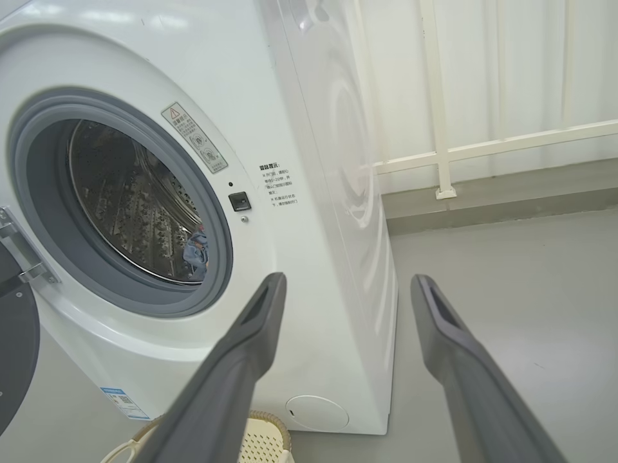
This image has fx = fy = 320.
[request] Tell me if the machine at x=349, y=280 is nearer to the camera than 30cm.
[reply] Nope
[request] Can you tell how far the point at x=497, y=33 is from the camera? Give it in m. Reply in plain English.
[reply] Looking through the camera, the point at x=497, y=33 is about 0.889m away.
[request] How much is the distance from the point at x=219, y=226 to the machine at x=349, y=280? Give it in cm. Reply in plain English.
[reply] The distance of the point at x=219, y=226 from the machine at x=349, y=280 is about 17.6cm.
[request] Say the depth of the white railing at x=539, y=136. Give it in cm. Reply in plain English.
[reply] The white railing at x=539, y=136 has a depth from the camera of 95.4cm.
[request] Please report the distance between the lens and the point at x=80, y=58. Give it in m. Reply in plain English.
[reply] The camera sees the point at x=80, y=58 at a depth of 0.329m.
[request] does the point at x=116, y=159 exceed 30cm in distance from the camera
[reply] Yep
